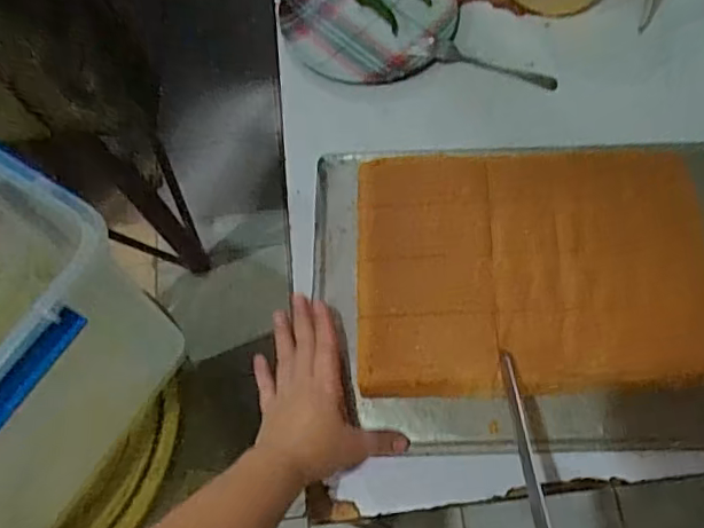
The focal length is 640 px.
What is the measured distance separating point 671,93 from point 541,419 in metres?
0.407

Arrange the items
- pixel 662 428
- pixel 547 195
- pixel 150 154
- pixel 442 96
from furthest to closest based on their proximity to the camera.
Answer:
pixel 150 154 → pixel 442 96 → pixel 547 195 → pixel 662 428

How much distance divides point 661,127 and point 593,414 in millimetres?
345

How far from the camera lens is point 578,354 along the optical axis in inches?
20.97

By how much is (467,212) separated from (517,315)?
0.363 feet

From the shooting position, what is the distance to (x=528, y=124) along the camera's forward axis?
0.724 metres

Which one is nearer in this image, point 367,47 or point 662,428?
point 662,428

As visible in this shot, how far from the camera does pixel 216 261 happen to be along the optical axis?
151.6 cm

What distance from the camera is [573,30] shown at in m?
0.767

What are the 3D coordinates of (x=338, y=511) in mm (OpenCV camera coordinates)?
(-11, 224, 570)

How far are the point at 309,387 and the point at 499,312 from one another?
18.1 centimetres

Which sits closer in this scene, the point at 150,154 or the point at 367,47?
the point at 367,47

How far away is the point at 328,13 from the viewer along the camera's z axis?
0.799 meters

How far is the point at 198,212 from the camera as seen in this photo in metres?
1.480

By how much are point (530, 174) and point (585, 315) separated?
15.1cm

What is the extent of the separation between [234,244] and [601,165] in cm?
106.2

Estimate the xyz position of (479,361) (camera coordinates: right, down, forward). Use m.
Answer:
(0.111, 0.084, 0.542)

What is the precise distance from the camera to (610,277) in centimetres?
55.3

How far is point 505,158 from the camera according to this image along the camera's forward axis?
2.043 feet

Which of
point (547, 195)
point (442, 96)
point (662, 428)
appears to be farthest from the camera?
point (442, 96)

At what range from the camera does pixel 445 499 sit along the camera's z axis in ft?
1.848

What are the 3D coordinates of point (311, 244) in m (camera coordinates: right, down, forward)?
(-0.041, -0.020, 0.679)
